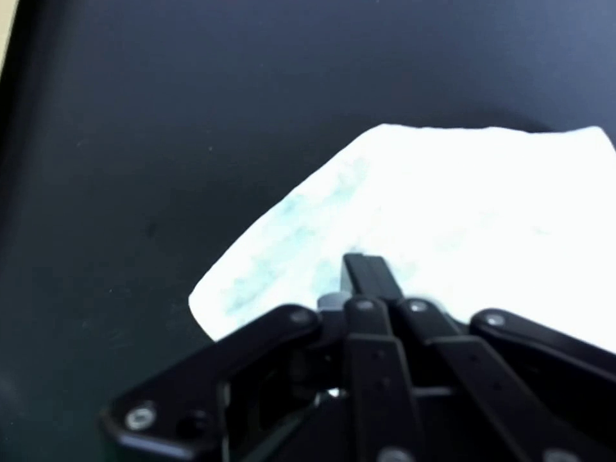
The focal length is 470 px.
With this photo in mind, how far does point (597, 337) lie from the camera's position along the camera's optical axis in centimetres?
20.2

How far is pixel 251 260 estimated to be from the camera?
220 mm

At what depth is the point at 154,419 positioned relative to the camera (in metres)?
0.08

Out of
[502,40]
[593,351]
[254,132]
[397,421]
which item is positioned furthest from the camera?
[254,132]

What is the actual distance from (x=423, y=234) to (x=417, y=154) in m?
0.03

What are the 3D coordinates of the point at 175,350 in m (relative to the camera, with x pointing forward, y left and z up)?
(0.256, 0.073, -0.066)

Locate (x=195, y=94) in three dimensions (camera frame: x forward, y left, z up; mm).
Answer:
(205, 50, 60)

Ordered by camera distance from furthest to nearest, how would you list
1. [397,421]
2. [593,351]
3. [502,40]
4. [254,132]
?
[254,132] > [502,40] > [593,351] > [397,421]

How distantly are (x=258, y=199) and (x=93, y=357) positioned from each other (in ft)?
0.46

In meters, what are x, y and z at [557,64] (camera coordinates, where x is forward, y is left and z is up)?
(0.185, -0.095, 0.063)

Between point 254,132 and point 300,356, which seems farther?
point 254,132

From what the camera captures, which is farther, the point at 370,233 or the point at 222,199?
the point at 222,199

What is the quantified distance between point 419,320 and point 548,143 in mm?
111

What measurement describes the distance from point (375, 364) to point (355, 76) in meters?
0.14

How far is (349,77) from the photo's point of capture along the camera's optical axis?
0.20 m

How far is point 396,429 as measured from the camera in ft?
0.25

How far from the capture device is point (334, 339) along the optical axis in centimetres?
12.2

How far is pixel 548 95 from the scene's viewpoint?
18.9cm

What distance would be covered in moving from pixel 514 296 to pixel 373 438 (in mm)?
142

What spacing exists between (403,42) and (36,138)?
0.575ft

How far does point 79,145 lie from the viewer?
220 mm

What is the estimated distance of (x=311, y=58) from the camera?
0.638 ft
